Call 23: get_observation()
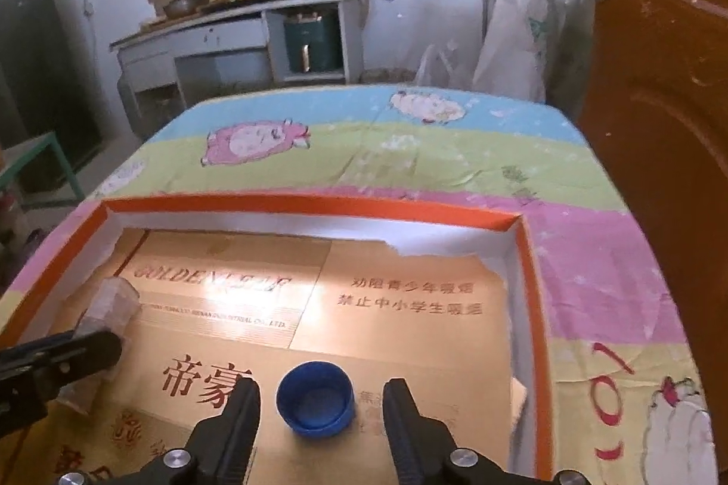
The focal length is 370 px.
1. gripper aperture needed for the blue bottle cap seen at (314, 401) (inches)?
1.2 in
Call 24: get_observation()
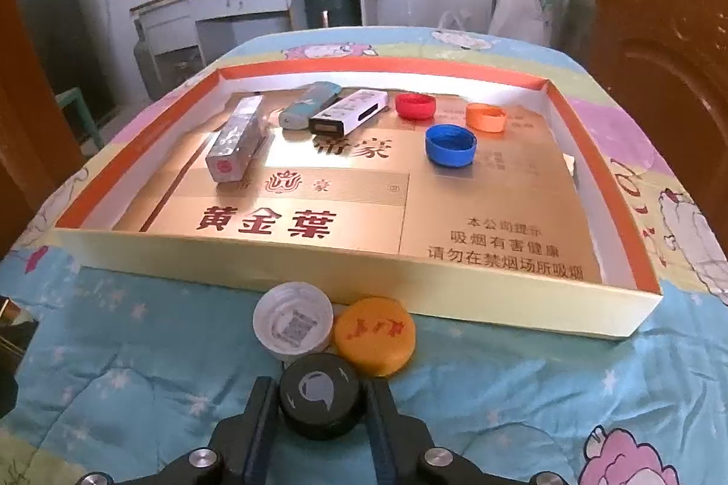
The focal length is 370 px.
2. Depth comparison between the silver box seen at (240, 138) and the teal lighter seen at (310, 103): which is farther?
the teal lighter
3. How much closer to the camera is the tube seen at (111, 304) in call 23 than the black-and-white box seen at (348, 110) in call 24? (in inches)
1.6 in
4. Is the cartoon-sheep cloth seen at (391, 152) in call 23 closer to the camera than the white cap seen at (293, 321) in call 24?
no
